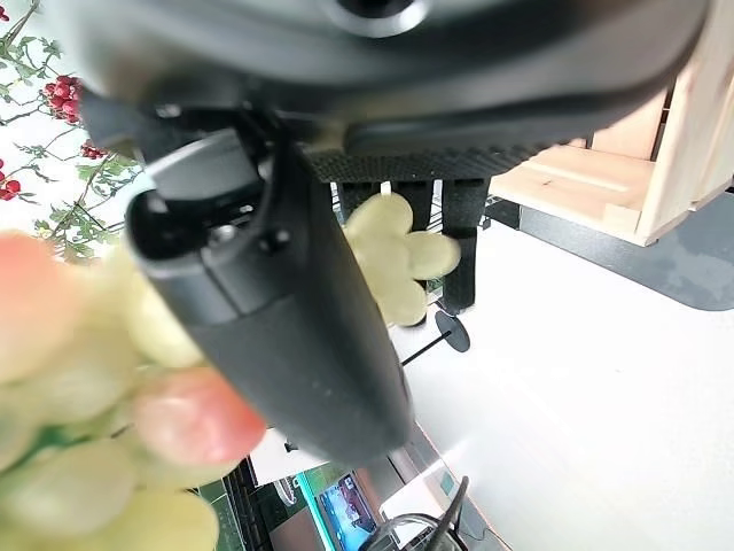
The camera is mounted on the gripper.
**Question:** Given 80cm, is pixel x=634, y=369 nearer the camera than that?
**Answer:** no

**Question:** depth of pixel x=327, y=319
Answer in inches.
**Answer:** Close to 2.6in.

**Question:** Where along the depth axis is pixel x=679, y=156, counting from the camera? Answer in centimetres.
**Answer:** 23.8cm, roughly.

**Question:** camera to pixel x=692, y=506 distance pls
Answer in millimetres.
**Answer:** That's 1021mm.

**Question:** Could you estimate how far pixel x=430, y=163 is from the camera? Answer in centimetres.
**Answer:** Depth: 8.0cm.

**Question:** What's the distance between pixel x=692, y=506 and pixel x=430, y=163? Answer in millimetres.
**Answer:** Approximately 1518mm.

